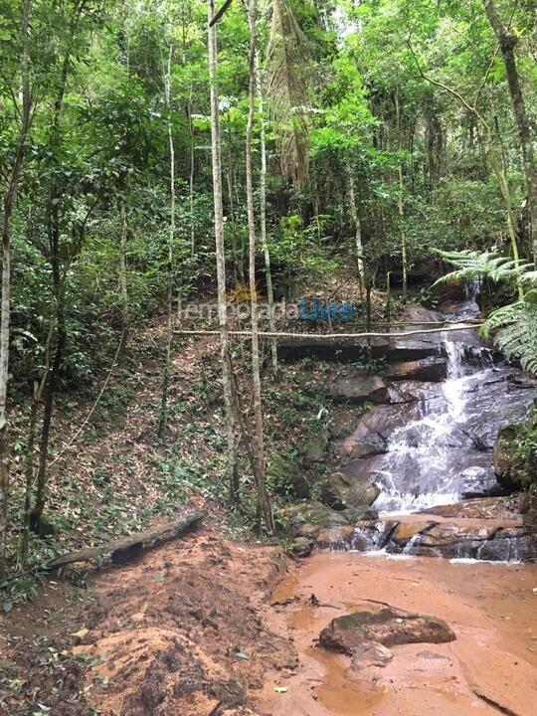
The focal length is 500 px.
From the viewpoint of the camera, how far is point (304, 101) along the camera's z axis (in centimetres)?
730

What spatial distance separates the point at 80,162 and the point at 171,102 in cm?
1285

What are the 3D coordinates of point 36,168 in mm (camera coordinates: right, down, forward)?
(-2265, -1848, 4902)

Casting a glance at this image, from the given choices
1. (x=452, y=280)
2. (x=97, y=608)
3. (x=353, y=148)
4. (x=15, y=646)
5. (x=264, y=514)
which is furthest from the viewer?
(x=452, y=280)

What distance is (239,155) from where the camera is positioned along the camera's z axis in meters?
16.0

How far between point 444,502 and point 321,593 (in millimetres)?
4228

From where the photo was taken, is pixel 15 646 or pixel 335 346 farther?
pixel 335 346

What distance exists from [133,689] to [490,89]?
15.0m

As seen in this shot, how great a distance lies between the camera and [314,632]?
5.40m

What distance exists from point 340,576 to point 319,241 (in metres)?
9.48

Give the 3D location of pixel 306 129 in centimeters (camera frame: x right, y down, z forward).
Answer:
(59, -352, 775)

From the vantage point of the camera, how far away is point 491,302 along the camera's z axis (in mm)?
15203

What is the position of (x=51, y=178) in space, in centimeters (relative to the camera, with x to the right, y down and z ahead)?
(-208, -172, 480)

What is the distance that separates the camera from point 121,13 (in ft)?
31.7

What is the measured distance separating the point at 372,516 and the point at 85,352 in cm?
652

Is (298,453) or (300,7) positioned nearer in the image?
(300,7)

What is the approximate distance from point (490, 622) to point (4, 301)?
236 inches

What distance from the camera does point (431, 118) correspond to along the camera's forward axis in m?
21.5

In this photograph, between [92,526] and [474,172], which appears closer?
[92,526]

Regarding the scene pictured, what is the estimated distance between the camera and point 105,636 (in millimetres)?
4500

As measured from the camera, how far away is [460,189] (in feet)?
49.6

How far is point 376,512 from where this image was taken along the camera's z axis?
923 centimetres

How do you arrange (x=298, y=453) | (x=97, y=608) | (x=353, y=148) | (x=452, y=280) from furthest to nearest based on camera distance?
(x=452, y=280) → (x=353, y=148) → (x=298, y=453) → (x=97, y=608)
